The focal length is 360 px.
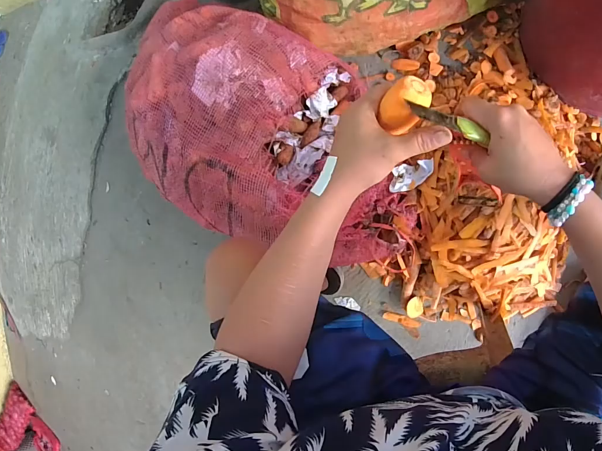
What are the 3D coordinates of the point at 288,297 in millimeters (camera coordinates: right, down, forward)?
(-12, 63, 314)

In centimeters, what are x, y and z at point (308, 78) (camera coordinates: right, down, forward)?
(0.6, -30.3, 70.5)

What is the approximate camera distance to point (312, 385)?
35.3cm

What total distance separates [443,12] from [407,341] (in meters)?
0.724

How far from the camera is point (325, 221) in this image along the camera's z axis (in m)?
0.308

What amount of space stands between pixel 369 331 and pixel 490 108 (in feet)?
1.022

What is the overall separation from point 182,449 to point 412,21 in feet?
2.399

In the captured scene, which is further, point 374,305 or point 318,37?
point 374,305

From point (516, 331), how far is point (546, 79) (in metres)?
0.571

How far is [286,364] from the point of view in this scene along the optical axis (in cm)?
32.6

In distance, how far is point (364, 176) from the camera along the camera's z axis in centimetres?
29.2

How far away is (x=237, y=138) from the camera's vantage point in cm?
63.7

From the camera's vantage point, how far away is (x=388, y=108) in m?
0.286

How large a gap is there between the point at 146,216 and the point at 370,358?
2.782ft

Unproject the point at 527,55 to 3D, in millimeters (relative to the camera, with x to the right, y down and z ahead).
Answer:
(483, -385, 611)

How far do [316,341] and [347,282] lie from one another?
0.441 meters

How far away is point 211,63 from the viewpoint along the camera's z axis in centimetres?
60.8

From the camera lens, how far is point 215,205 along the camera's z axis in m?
0.697

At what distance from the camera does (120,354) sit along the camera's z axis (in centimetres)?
112.9
